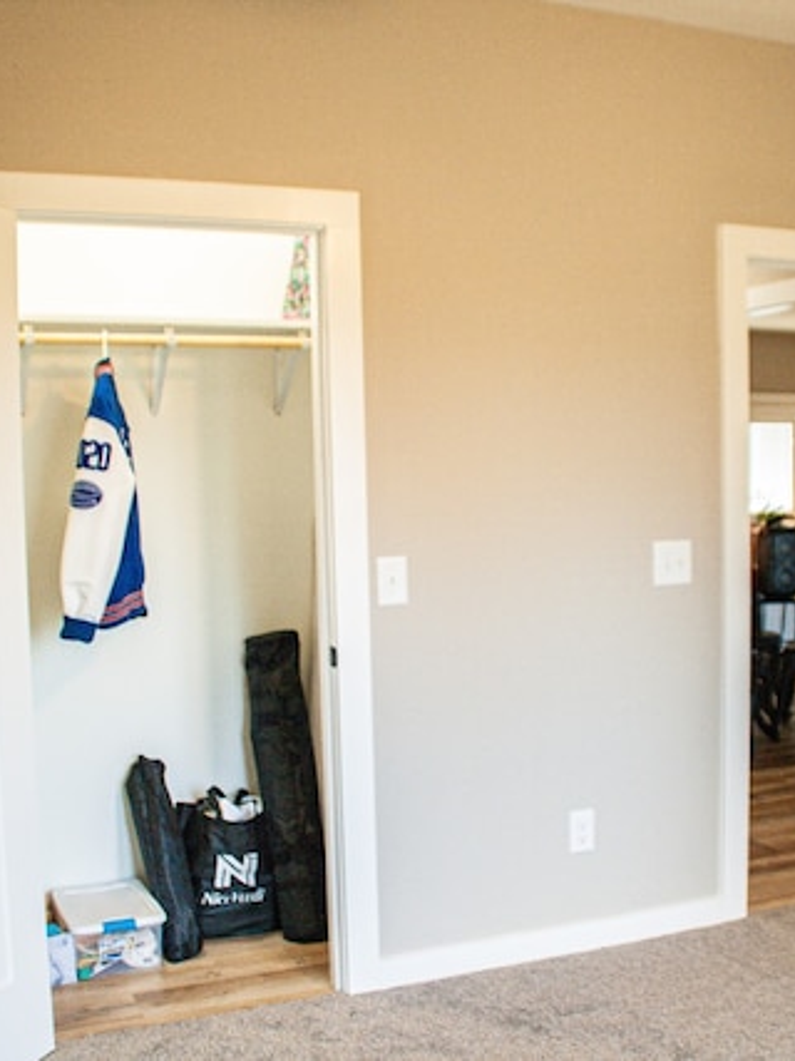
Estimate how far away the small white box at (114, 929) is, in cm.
305.7
